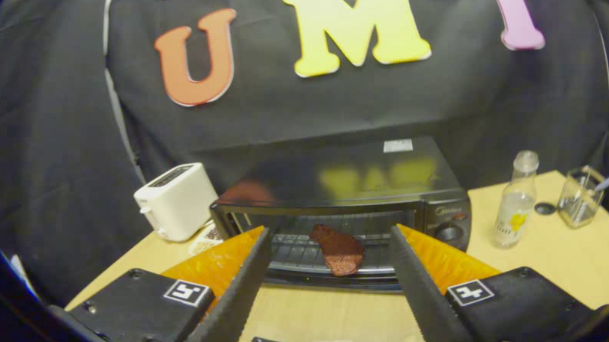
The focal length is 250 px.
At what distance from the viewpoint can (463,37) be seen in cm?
44.2

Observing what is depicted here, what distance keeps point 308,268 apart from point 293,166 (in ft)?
0.683

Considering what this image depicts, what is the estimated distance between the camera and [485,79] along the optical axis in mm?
470

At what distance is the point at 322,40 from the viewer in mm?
552

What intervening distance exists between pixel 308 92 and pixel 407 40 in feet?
1.002

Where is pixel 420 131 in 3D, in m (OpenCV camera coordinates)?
(0.298, -0.107, 0.575)

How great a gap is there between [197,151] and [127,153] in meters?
0.316

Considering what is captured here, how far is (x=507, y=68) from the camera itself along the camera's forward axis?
0.435 meters

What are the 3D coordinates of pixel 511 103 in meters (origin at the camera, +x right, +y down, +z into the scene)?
(0.561, -0.186, 0.472)

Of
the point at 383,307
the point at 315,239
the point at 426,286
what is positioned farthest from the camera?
the point at 315,239

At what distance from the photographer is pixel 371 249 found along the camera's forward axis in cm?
39.5

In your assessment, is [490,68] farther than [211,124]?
No

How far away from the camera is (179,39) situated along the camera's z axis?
1.978 feet

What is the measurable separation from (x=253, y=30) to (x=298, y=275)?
26.41 inches

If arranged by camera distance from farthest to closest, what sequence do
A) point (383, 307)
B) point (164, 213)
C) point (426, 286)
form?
point (164, 213) → point (383, 307) → point (426, 286)

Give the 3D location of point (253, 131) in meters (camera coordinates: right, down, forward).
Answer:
(-0.145, -0.125, 0.685)

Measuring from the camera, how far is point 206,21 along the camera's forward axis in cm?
56.5

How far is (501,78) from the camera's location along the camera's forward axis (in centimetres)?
45.3

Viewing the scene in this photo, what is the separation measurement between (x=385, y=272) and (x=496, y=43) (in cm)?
66.9

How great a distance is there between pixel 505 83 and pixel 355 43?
17.17 inches

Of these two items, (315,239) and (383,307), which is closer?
(383,307)

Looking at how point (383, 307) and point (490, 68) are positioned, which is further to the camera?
point (490, 68)

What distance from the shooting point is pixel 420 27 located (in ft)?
1.537
